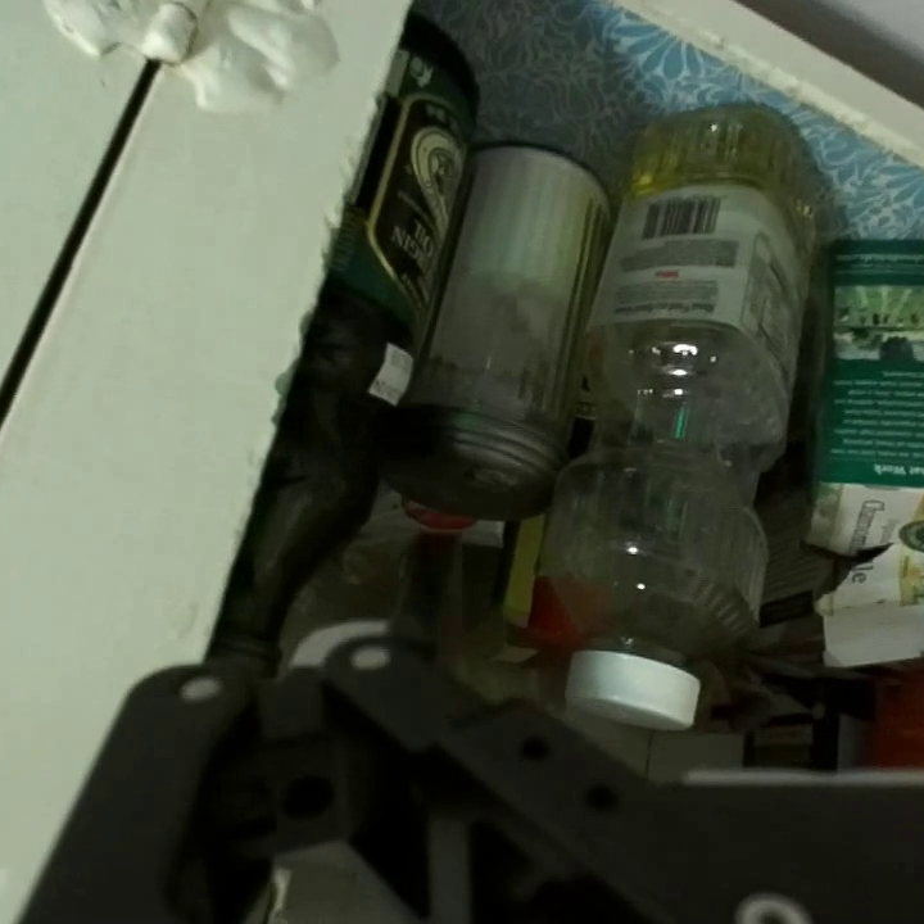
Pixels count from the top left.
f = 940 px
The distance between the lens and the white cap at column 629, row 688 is 11 inches.
